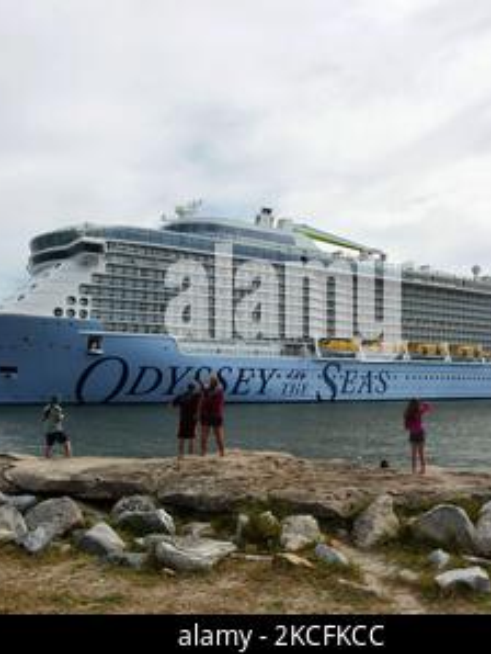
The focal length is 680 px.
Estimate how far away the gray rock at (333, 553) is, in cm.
664.5
